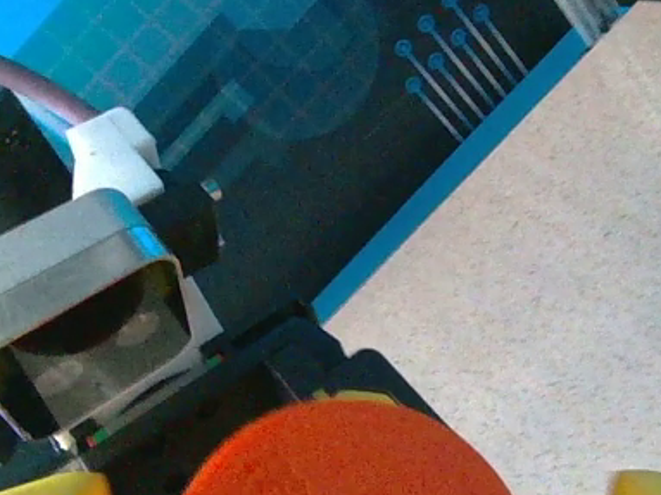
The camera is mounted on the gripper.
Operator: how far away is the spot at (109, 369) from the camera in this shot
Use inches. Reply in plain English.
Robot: The distance between the lens and the spot at (109, 369) is 5.7 inches.
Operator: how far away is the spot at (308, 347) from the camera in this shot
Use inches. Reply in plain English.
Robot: The distance between the lens and the spot at (308, 347) is 7.3 inches.
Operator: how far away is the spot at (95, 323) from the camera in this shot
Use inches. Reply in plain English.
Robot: The distance between the lens and the spot at (95, 323) is 5.3 inches.
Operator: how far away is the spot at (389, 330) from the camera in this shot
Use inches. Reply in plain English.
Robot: The distance between the lens and the spot at (389, 330) is 26.1 inches.
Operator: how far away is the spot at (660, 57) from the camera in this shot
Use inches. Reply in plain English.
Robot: The distance between the lens and the spot at (660, 57) is 24.8 inches.
